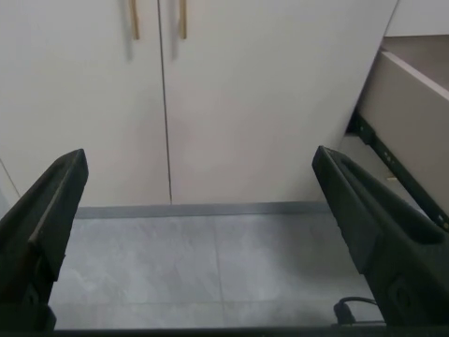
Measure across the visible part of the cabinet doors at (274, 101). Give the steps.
Physical span ≈ 39.1 cm
Edges: (166, 101), (355, 101)
Apparent span = 355 - 166 = 189 px
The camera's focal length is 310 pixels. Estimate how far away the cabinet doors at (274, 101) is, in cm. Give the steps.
Distance = focal length × physical span / apparent span = 310 × 39.1 / 189 = 64.1 cm
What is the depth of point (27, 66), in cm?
55.7
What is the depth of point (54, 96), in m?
0.600
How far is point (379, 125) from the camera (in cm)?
59.2
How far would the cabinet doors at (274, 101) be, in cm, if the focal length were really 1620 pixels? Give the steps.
Distance = focal length × physical span / apparent span = 1620 × 39.1 / 189 = 335.1 cm
